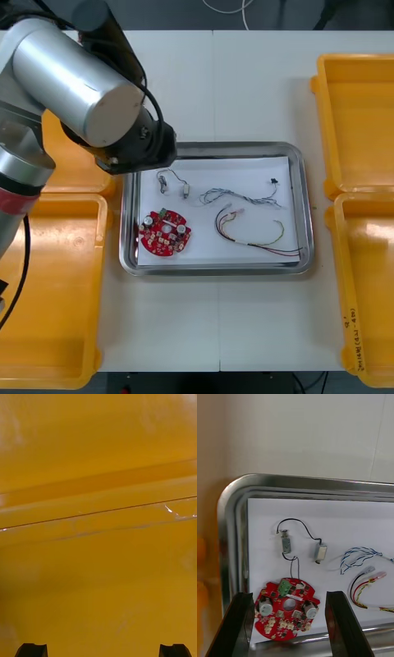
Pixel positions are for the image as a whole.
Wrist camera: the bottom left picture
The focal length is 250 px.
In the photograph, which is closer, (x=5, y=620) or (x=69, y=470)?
(x=69, y=470)

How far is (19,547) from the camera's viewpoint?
0.262 m

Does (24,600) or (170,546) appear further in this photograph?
(24,600)

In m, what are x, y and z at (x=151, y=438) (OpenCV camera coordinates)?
(0.048, -0.078, 0.225)

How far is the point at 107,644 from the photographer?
294 mm

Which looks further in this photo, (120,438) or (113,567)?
(113,567)

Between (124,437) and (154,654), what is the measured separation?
25.2 centimetres

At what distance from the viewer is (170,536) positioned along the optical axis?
0.826ft

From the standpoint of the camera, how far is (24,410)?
22.2 cm

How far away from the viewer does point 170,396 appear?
214mm

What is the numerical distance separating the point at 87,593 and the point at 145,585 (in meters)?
0.064

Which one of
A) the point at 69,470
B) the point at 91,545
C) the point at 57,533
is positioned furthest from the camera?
the point at 91,545

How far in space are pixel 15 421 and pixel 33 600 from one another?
0.187 metres

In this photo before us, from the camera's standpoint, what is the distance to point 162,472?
20.3 cm

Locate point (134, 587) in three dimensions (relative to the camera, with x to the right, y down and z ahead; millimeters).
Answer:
(39, 68, 270)

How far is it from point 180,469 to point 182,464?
2.1 cm

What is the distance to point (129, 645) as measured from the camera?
294 mm

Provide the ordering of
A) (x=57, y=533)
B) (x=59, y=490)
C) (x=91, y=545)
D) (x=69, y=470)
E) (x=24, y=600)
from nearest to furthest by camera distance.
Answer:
1. (x=57, y=533)
2. (x=59, y=490)
3. (x=69, y=470)
4. (x=91, y=545)
5. (x=24, y=600)

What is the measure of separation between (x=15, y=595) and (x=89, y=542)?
0.107m

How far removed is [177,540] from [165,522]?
0.081 m

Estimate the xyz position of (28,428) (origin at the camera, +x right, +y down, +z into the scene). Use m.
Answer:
(-0.063, -0.088, 0.227)

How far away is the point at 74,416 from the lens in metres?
0.222

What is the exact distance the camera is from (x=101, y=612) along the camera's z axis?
281 millimetres
